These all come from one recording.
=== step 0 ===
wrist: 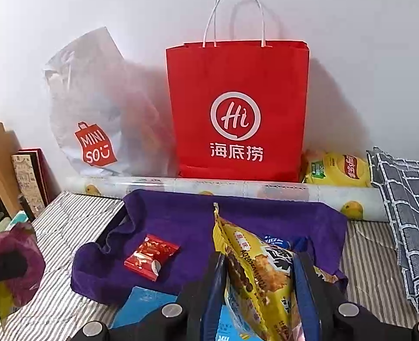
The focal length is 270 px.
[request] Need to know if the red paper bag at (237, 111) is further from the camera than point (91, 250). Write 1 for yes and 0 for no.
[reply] 1
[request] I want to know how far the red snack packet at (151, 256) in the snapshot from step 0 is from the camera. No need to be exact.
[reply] 34 cm
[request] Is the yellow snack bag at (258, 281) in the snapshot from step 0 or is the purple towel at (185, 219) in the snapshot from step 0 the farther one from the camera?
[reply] The purple towel
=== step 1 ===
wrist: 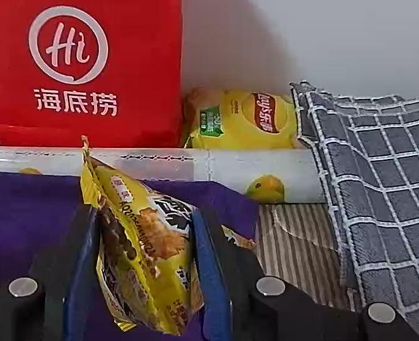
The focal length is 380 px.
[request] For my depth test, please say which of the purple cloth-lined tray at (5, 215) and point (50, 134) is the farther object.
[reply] Point (50, 134)
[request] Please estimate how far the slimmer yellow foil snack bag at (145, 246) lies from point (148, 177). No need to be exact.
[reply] 26 cm
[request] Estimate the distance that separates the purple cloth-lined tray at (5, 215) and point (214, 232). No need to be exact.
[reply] 32 cm
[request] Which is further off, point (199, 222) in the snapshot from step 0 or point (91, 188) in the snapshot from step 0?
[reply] Point (91, 188) in the snapshot from step 0
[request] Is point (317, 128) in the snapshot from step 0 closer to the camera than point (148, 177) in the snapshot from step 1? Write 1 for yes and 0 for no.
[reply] 0
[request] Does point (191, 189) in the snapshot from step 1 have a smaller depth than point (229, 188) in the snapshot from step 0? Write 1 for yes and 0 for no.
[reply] 1
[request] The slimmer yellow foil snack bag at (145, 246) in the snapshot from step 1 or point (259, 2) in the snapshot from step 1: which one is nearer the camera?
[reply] The slimmer yellow foil snack bag at (145, 246) in the snapshot from step 1
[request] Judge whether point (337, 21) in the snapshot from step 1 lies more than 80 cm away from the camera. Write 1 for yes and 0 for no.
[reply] 0
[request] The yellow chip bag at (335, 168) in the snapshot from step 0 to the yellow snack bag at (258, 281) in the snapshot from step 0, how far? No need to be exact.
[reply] 43 cm
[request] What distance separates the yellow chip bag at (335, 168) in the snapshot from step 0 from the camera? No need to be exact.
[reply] 47 cm
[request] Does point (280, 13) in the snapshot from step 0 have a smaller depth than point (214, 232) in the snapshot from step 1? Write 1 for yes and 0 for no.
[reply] 0
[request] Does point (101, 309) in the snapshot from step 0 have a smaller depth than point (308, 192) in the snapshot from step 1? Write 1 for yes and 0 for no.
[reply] 1
